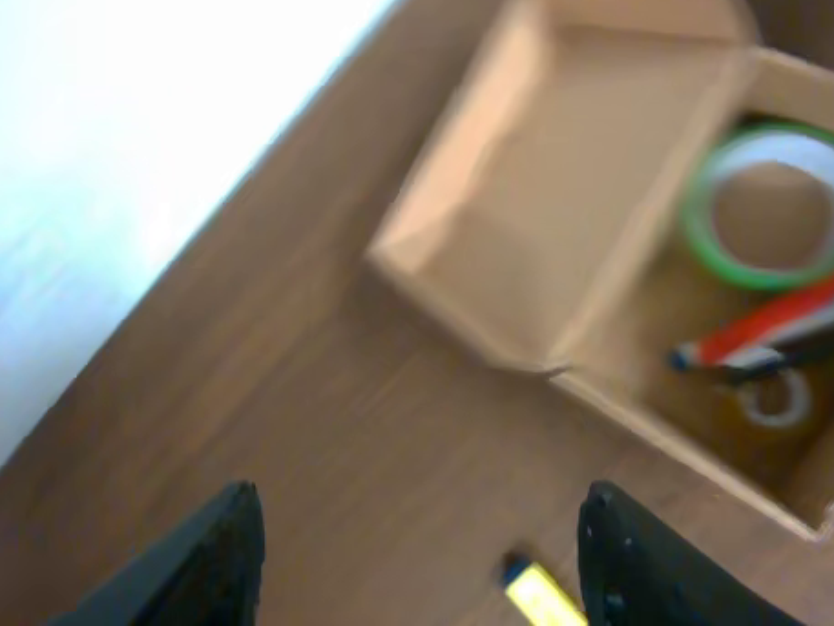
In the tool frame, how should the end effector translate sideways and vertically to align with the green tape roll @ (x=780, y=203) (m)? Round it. 0.22 m to the right; 0.04 m down.
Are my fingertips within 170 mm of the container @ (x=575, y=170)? No.
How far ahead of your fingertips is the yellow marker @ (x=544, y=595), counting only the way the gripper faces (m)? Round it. Roughly 0.19 m.
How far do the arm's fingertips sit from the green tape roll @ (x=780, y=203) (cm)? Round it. Roughly 36 cm.
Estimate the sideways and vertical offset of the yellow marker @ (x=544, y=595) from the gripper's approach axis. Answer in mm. 77 mm to the right; 270 mm down.
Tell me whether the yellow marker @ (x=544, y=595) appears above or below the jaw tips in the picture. Below.
